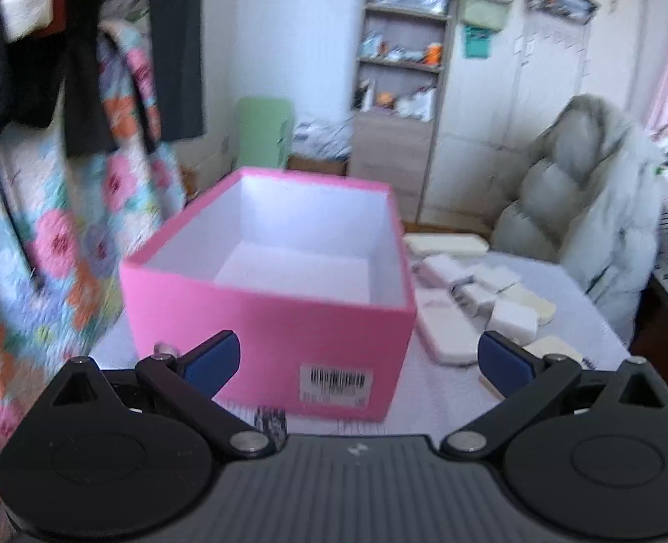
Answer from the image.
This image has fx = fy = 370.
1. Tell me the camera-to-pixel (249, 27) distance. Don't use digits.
seven feet
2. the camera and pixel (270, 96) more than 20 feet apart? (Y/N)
N
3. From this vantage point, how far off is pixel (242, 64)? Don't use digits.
seven feet
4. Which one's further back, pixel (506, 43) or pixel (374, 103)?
pixel (374, 103)
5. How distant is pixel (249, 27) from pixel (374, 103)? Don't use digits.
three feet
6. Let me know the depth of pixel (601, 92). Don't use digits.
five feet
